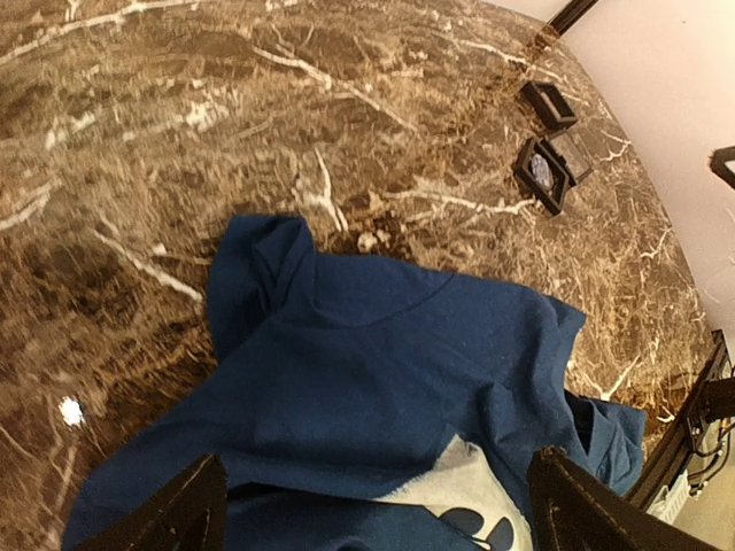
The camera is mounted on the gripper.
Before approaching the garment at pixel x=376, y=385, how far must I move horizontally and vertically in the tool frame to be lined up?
right: 0.6 centimetres, down: 5.9 centimetres
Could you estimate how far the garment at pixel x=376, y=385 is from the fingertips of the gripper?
~12.5 centimetres
